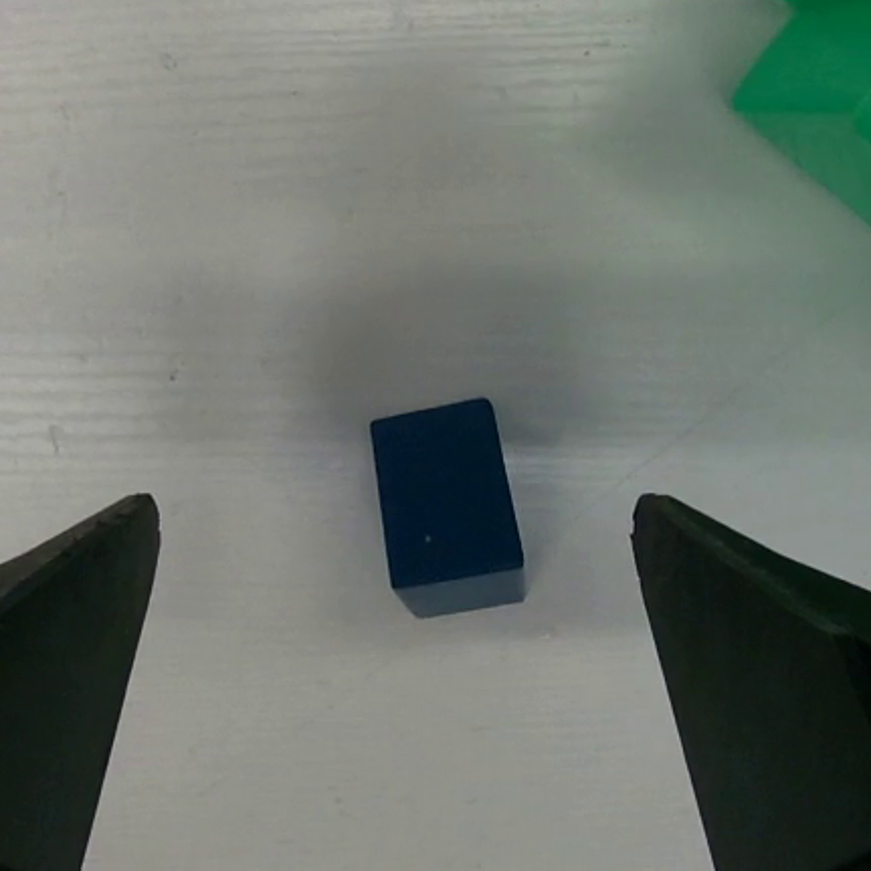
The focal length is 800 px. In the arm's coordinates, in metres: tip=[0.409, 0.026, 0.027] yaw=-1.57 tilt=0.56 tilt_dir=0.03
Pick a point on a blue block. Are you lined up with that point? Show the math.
Blue block: at (453, 538)
Spot straight below the gripper: (404, 437)
Gap right in the image ≈ 0.010 m
Gap up in the image ≈ -0.016 m
Image right, in the arm's axes = (cos(yaw), sin(yaw)) = (cos(-1.57), sin(-1.57)) = (0.001, -1.000)
Image up, in the arm's axes = (-sin(yaw), cos(yaw)) = (1.000, 0.001)
Move = gap right × image right + gap up × image up = 0.010 × (0.001, -1.000) + (-0.016) × (1.000, 0.001) = (-0.016, -0.010) m
Target = tip + move = (0.409, 0.026) + (-0.016, -0.010) = (0.393, 0.016) m
Distance to move = √((-0.016)² + (-0.010)²) = 0.019 m
Lined up (within 0.02 m)? 0.019 < 0.02, so yes
